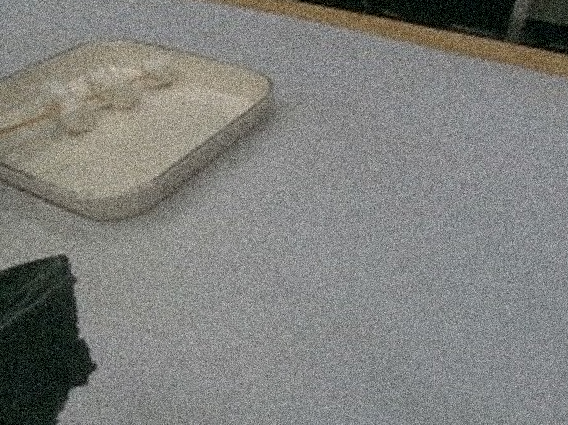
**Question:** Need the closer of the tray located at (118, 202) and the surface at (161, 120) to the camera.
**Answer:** The tray located at (118, 202)

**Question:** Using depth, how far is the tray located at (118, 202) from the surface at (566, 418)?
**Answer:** 7.7 inches

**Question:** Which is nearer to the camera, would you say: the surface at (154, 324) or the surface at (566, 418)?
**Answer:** The surface at (566, 418)

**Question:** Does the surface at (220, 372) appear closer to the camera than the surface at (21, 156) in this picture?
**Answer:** Yep

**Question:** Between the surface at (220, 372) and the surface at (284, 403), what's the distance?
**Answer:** 1.0 inches

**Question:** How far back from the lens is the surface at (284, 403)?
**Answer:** 7.2 inches

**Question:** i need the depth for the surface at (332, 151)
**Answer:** 12.1 inches

